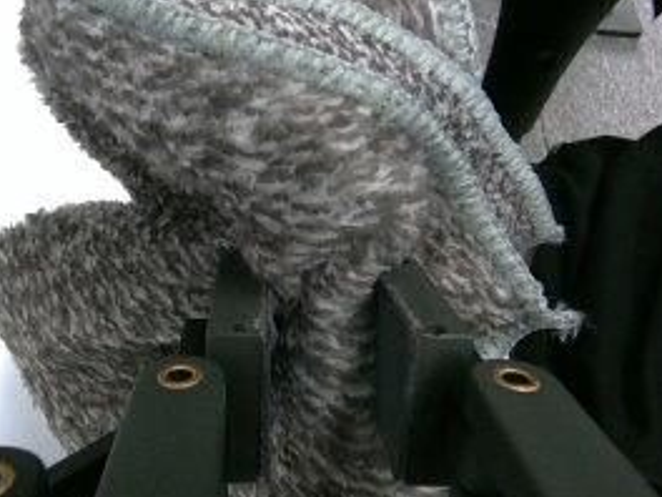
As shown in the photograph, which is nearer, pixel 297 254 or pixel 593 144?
pixel 297 254

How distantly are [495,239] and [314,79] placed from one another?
0.048 m

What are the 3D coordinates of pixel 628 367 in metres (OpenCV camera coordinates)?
(0.147, 0.060, 0.289)

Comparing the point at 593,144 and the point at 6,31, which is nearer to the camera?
the point at 6,31

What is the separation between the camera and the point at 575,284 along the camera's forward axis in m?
0.323

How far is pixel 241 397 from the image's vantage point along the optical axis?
0.254ft

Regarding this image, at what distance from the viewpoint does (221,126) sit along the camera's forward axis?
86 mm

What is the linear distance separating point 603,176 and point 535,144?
779 mm

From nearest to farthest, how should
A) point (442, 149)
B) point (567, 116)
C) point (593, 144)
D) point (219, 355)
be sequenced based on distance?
point (219, 355) < point (442, 149) < point (593, 144) < point (567, 116)

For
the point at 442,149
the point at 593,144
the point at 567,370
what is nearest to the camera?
the point at 442,149

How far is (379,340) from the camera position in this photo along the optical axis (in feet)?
0.307

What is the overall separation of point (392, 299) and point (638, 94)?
4.343 ft

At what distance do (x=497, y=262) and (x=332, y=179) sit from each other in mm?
42

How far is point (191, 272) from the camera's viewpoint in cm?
10.8

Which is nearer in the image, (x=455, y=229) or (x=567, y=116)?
(x=455, y=229)

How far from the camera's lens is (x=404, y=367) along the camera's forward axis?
81mm

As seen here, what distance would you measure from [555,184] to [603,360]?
130 mm

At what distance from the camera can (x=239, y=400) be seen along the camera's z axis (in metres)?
0.077

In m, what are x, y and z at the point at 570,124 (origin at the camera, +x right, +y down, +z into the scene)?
(0.472, -0.247, 1.148)

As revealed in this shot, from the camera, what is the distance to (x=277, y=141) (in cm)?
8.7

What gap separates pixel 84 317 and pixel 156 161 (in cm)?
4.8

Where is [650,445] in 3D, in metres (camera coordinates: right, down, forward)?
(0.145, 0.090, 0.265)

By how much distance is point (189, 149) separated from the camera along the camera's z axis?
0.290 feet
